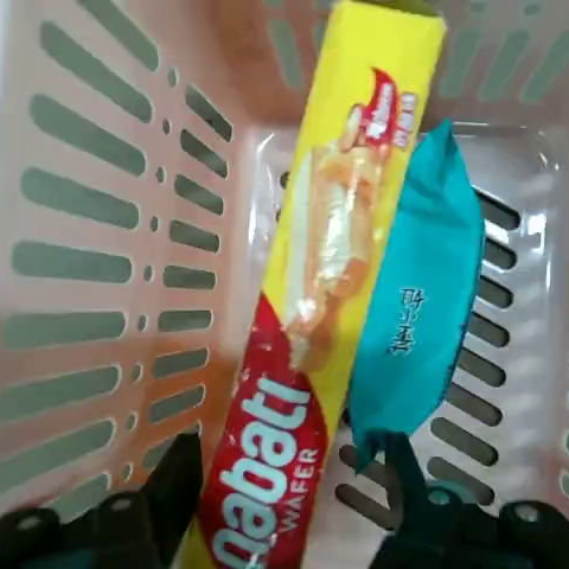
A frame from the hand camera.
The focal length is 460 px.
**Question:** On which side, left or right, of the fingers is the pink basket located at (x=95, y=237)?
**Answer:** I'm going with left.

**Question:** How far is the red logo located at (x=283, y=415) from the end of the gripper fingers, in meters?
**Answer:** 0.046 m in a straight line.

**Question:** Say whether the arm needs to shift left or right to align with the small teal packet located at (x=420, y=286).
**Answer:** For the small teal packet located at (x=420, y=286), it's right.

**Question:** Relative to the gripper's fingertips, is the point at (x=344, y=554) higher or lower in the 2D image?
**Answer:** The point at (x=344, y=554) is lower in the 2D image.

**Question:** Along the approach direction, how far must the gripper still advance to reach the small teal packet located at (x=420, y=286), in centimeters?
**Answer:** I'd say 1.7 cm.

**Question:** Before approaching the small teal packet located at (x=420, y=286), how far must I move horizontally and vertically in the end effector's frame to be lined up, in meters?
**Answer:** The in-plane displacement from the gripper axis to the small teal packet located at (x=420, y=286) amounts to 0.044 m right and 0.053 m up.

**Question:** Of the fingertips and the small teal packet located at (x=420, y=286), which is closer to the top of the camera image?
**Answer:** The small teal packet located at (x=420, y=286) is closer to the top edge than the fingertips.

